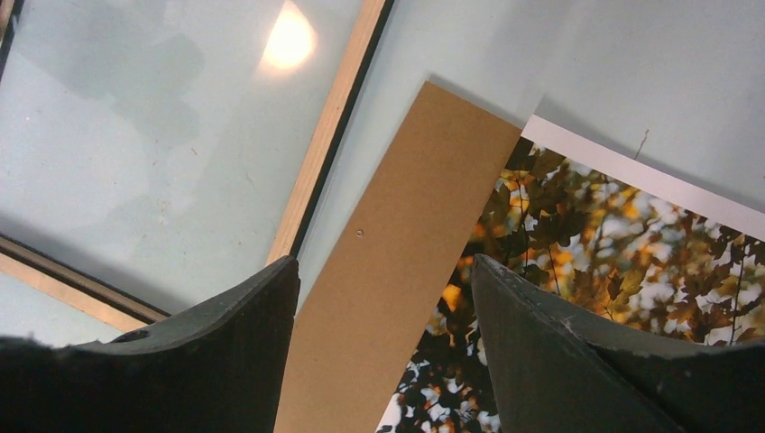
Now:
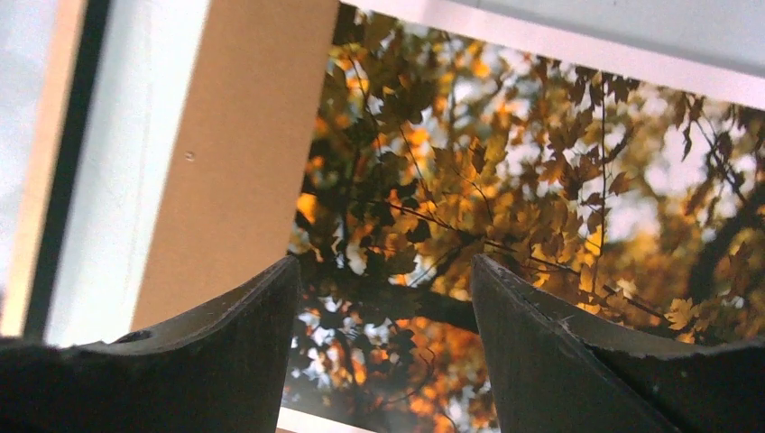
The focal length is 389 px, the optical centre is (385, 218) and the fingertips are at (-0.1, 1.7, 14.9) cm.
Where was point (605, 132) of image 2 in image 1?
[741, 288]
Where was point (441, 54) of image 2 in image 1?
[597, 193]
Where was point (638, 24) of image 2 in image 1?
out of view
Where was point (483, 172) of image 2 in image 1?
[617, 300]
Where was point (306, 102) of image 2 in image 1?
[470, 208]
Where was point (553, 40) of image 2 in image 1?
[703, 199]
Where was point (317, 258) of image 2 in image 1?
[450, 342]
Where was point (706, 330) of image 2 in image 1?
out of view
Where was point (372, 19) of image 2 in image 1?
[544, 154]
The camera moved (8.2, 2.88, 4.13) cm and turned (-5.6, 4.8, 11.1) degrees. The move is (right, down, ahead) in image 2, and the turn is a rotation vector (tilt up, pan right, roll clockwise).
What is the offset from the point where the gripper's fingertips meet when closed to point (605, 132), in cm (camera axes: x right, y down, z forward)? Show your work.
Same point in image 1: (741, 288)
Lens distortion: small
With the camera's turn undone = (741, 288) rotated by (5.6, -4.8, -11.1) degrees = (687, 185)
Disparity in x = 687 - 605 = 82 px
Pixels from centre = 687 - 385 = 302 px
Depth = (focal length × move right - pixels from centre × move ahead) / disparity = (389 × 8.2 - 302 × 4.13) / 82 = (3189.8 - 1247.26) / 82 = 1942.54 / 82 = 23.7 cm
Right of the camera ≈ 13.6 cm
Down from the camera ≈ -5.3 cm
From the fingertips = (right, down, depth) - fingertips = (13.6, -5.3, 23.7) - (-0.1, 1.7, 14.9) = (13.7, -7.0, 8.8) cm
If I closed now, would that point be between the fingertips? no
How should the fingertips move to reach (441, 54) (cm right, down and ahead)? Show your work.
Same point in image 1: (597, 193)
Lens distortion: small
With the camera's turn undone = (597, 193) rotated by (5.6, -4.8, -11.1) degrees = (548, 120)
Disparity in x = 548 - 441 = 107 px
Pixels from centre = 548 - 385 = 163 px
Depth = (focal length × move right - pixels from centre × move ahead) / disparity = (389 × 8.2 - 163 × 4.13) / 107 = (3189.8 - 673.19) / 107 = 2516.61 / 107 = 23.5 cm
Right of the camera = (x - centre x) × depth / focal length = (441 - 385) × 23.5 / 389 = 3.4 cm
Down from the camera = (y - centre y) × depth / focal length = (54 - 218) × 23.5 / 389 = -9.9 cm
From the fingertips = (right, down, depth) - fingertips = (3.4, -9.9, 23.5) - (-0.1, 1.7, 14.9) = (3.5, -11.6, 8.6) cm
If I closed now, would that point be between the fingertips? no
